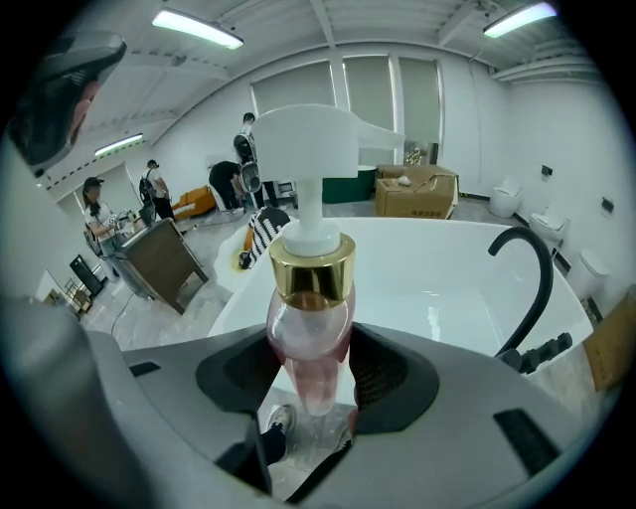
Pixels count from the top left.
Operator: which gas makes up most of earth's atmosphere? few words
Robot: Nitrogen, about 78%
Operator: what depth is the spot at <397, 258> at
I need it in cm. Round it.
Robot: About 60cm.
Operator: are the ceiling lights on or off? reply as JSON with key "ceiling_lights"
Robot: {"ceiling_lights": "on"}
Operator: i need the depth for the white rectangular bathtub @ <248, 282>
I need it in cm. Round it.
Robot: About 49cm.
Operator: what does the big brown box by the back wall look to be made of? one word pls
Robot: Cardboard
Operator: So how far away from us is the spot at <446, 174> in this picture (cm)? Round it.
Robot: About 112cm.
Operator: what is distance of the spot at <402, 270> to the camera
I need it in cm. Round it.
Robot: About 60cm.
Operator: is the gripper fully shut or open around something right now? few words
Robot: Partly open, around a bottle
